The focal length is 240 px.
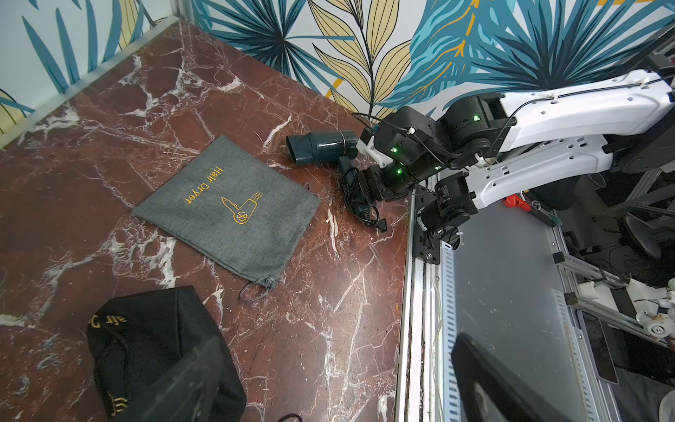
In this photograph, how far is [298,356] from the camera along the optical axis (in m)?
0.380

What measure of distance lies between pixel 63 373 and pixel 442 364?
0.569 metres

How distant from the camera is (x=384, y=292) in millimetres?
484

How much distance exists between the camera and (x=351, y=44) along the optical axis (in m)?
0.616

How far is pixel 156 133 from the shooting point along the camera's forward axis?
451 millimetres

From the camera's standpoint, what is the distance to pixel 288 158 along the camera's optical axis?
1.780ft

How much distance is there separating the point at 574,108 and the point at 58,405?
0.713m

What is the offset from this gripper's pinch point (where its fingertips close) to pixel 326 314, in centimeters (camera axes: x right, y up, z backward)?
(-1.8, -12.5, -32.8)

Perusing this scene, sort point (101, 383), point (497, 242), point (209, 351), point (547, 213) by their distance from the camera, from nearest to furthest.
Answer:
point (209, 351)
point (101, 383)
point (497, 242)
point (547, 213)

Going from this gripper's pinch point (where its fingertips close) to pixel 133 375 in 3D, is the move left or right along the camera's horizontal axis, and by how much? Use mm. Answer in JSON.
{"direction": "left", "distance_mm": 212}

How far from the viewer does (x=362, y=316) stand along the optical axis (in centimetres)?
44.6

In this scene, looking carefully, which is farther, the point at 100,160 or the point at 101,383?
the point at 100,160

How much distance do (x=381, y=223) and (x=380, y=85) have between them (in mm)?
391

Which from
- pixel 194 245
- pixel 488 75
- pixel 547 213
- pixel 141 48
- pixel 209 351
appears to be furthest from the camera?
pixel 547 213

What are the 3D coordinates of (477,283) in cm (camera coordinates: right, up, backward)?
(34.3, -16.8, -57.6)

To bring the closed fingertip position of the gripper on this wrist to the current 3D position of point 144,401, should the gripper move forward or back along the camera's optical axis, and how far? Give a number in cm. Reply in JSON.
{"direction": "back", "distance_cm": 3.2}

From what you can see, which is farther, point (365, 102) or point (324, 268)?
point (365, 102)

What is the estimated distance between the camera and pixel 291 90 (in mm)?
639

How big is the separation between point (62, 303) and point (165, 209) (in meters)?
0.160

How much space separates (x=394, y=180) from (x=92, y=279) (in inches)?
19.01

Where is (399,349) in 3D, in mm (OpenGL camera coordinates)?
(119, -245, -446)

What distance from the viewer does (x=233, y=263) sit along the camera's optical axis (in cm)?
39.9

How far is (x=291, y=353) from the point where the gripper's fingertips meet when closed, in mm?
335

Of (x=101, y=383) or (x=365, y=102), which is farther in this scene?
(x=365, y=102)

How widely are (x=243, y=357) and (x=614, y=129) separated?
0.595 m

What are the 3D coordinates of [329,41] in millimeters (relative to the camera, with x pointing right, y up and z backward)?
(-19, 416, -623)

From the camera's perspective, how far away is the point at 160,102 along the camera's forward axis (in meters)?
0.482
